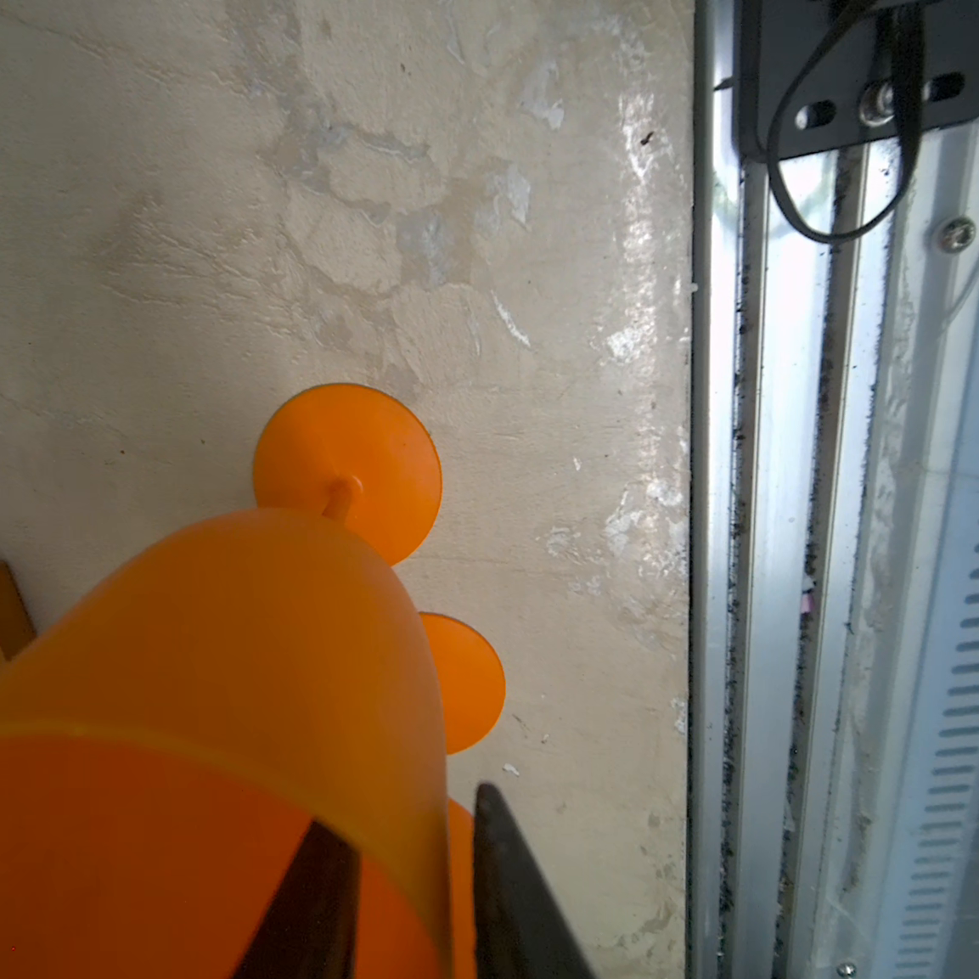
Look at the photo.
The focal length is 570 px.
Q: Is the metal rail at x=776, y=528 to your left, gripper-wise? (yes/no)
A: no
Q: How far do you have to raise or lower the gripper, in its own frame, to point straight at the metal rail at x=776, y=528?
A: 0.027 m down
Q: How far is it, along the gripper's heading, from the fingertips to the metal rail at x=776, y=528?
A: 0.136 m
